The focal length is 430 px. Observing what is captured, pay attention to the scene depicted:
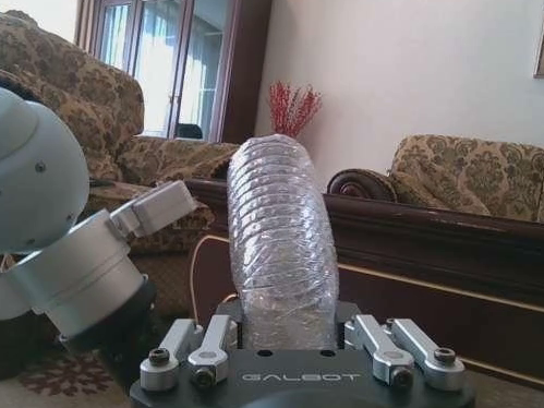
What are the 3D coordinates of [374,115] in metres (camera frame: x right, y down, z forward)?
(0.677, -0.588, 2.847)

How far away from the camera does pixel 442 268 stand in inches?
23.59

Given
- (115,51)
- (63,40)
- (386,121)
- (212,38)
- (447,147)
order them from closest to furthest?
(63,40)
(447,147)
(386,121)
(212,38)
(115,51)

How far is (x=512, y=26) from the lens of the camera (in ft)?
8.097

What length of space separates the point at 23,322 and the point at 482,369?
93.3cm

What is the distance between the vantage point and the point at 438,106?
8.702 ft

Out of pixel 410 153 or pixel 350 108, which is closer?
pixel 410 153

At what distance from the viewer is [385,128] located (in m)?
2.808

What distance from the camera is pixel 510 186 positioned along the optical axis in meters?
2.155

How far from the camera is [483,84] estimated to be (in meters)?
2.532

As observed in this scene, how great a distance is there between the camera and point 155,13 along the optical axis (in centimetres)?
331.7

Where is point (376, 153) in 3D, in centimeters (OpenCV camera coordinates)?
(68.9, -33.4, 283.1)

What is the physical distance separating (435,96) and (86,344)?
276.0 centimetres

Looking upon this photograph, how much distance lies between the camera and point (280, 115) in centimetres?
294.5

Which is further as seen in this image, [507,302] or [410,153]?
[410,153]

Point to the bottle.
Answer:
[282, 229]

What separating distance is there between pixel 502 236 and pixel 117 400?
839 millimetres

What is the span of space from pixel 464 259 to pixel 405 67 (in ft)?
8.024
